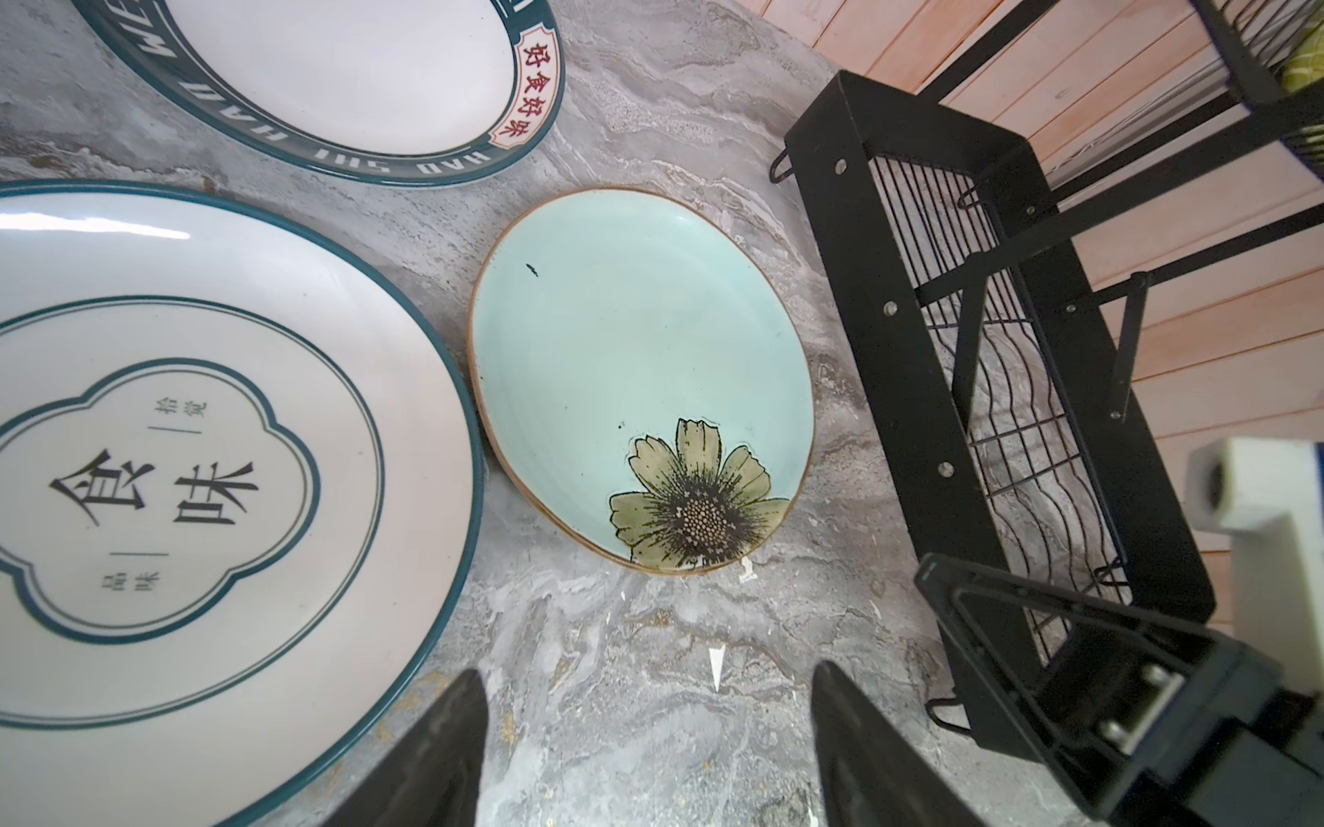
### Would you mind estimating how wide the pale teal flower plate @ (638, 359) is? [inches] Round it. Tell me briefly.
8 in wide.

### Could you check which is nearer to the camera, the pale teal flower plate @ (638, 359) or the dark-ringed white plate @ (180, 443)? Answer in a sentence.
The dark-ringed white plate is closest.

